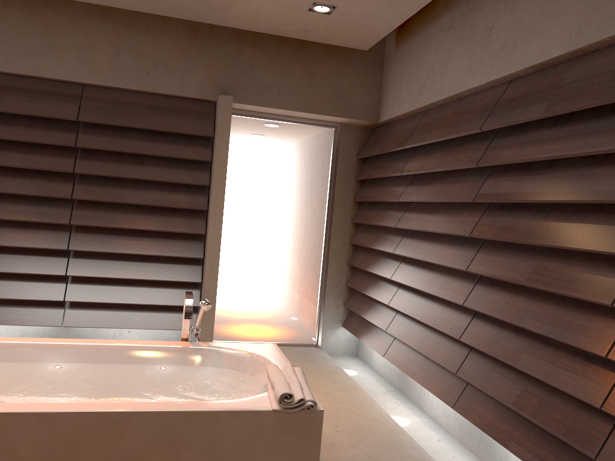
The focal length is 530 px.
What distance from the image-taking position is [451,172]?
331cm

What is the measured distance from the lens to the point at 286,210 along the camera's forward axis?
4649 mm

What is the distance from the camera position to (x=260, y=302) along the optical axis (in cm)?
464

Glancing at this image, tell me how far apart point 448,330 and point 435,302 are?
32 cm

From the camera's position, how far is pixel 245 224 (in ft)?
15.0

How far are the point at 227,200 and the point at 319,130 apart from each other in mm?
1016

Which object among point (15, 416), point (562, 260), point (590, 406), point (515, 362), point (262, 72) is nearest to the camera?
point (15, 416)

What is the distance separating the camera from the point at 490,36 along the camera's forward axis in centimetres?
296

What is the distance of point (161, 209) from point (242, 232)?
29.2 inches

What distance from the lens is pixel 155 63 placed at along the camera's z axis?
4.04 metres

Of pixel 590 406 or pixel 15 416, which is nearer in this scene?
pixel 15 416

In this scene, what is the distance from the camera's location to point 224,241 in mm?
4530

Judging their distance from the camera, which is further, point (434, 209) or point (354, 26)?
point (354, 26)

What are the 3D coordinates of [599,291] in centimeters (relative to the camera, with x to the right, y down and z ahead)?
(110, 23, 200)

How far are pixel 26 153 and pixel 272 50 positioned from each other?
201 cm

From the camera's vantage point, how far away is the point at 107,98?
4.01m

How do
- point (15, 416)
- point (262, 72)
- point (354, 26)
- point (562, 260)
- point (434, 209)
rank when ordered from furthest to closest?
point (262, 72), point (354, 26), point (434, 209), point (562, 260), point (15, 416)

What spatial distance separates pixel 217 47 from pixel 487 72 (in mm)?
2147

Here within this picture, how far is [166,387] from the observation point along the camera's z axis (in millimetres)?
2216

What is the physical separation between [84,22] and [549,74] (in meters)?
3.20

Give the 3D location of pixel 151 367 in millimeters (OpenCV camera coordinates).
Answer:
(-719, 633, 2457)

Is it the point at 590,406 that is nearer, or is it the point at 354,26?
the point at 590,406

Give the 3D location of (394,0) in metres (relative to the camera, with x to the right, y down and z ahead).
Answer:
(0.52, -1.38, 3.18)
